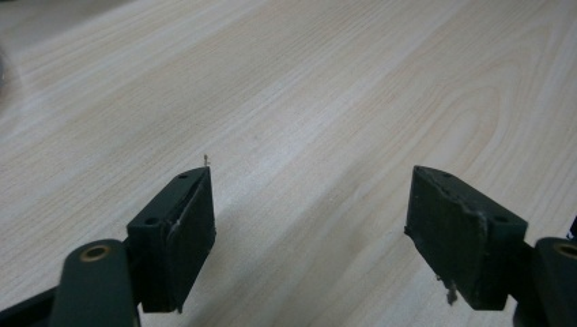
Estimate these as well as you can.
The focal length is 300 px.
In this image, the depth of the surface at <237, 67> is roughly 0.150 metres.
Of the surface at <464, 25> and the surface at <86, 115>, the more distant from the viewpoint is the surface at <464, 25>.
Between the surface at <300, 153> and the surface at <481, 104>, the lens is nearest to the surface at <300, 153>.
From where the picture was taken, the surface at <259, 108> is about 0.142 metres away.
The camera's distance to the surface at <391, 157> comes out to 0.139 metres.
